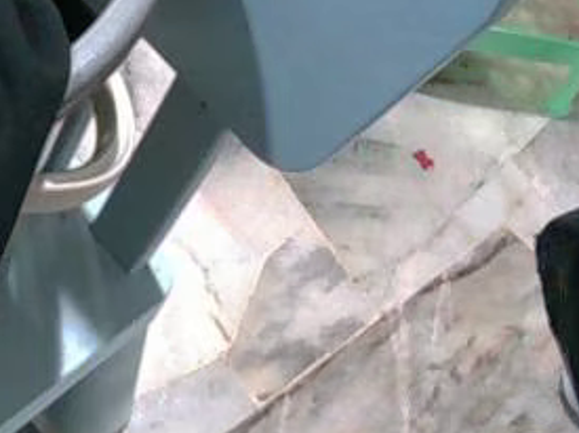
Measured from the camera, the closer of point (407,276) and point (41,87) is point (41,87).
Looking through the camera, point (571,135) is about 1.132m away.
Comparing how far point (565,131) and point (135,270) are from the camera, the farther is point (565,131).
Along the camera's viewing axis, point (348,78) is 0.374m out.
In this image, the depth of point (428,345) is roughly 0.926m.
